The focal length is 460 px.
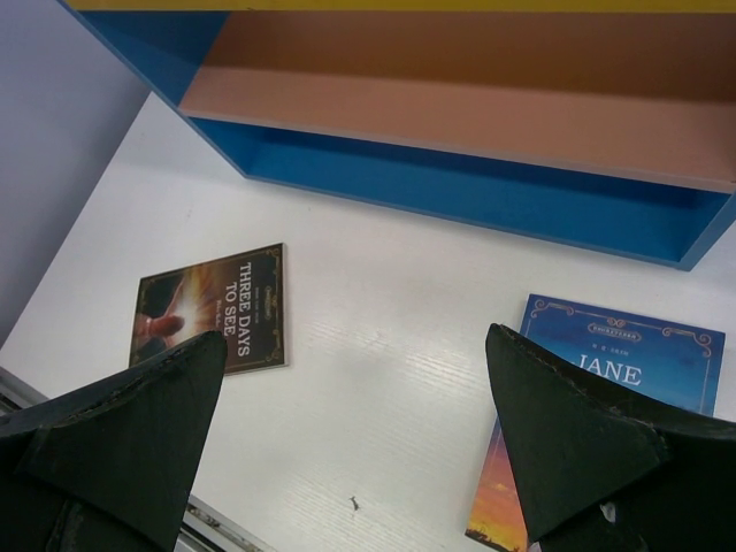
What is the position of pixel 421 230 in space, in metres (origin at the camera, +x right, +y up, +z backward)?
(0.054, 0.051, -0.482)

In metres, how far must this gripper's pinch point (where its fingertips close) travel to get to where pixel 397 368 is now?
0.299

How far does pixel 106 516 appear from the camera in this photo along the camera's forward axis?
0.271ft

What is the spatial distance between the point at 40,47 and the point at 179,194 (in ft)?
0.889

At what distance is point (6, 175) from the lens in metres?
0.611

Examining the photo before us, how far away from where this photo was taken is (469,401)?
1.335ft

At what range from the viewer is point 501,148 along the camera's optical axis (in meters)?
0.330

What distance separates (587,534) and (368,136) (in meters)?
0.341

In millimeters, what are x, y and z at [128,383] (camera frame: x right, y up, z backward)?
(-51, -22, -96)

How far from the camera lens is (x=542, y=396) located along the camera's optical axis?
0.333 feet

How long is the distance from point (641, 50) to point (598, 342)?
0.218 metres

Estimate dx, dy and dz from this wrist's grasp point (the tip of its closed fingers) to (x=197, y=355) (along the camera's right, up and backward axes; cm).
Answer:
(-4.3, -0.2, 2.4)

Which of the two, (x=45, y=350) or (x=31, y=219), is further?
(x=31, y=219)

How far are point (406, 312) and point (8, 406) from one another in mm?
548

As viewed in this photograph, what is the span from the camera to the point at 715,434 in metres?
0.062

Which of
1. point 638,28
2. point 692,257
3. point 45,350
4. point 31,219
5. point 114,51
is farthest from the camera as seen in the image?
point 31,219

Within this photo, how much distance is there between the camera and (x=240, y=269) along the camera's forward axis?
0.530 m

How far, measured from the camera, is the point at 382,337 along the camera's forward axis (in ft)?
1.491

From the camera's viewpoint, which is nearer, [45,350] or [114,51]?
[114,51]

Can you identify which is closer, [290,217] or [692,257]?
[692,257]

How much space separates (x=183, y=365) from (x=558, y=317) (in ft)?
1.110

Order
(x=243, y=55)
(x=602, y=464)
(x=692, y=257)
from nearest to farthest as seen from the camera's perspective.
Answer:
(x=602, y=464) → (x=692, y=257) → (x=243, y=55)

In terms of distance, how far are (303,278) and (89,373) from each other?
305mm

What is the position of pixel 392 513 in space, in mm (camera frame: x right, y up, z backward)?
(20, -205, -395)

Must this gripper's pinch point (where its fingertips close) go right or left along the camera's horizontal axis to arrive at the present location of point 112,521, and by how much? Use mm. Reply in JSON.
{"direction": "left", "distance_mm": 43}

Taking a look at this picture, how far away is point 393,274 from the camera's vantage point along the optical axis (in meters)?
0.474

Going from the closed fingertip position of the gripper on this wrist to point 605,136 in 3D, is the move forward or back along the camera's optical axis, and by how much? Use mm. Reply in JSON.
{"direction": "forward", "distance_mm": 158}
